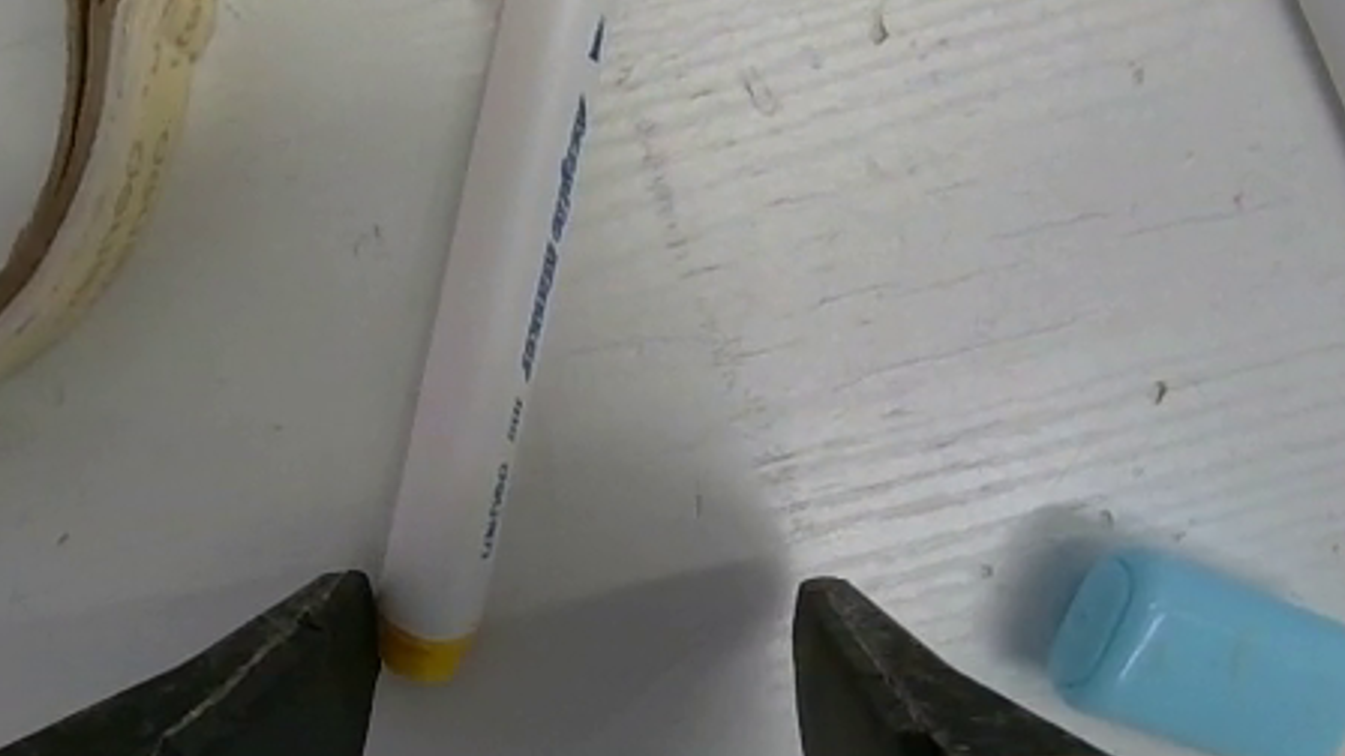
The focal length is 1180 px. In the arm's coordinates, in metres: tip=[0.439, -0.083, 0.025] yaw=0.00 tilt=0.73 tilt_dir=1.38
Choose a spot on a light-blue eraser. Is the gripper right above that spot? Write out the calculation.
Light-blue eraser: at (1190, 655)
Spot straight below the gripper: (574, 590)
Error right in the image ≈ 0.078 m
Error up in the image ≈ -0.007 m
Image right, in the arm's axes = (cos(yaw), sin(yaw)) = (cos(0.00), sin(0.00)) = (1.000, 0.000)
Image up, in the arm's axes = (-sin(yaw), cos(yaw)) = (0.000, 1.000)
Move = error right × image right + error up × image up = 0.078 × (1.000, 0.000) + (-0.007) × (0.000, 1.000) = (0.078, -0.007) m
New position = tip + move = (0.439, -0.083) + (0.078, -0.007) = (0.517, -0.090) m
Length of the move = √(0.078² + (-0.007)²) = 0.078 m
Lined up (within 0.02 m)? 0.078 ≥ 0.02, so no
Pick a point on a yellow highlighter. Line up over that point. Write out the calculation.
Yellow highlighter: at (547, 91)
Spot straight below the gripper: (574, 590)
Error right in the image ≈ -0.004 m
Error up in the image ≈ 0.062 m
Image right, in the arm's axes = (cos(yaw), sin(yaw)) = (cos(0.00), sin(0.00)) = (1.000, 0.000)
Image up, in the arm's axes = (-sin(yaw), cos(yaw)) = (0.000, 1.000)
Move = error right × image right + error up × image up = -0.004 × (1.000, 0.000) + 0.062 × (0.000, 1.000) = (-0.004, 0.062) m
New position = tip + move = (0.439, -0.083) + (-0.004, 0.062) = (0.435, -0.021) m
Length of the move = √((-0.004)² + 0.062²) = 0.062 m
Lined up before the move (within 0.02 m)? 0.062 ≥ 0.02, so no
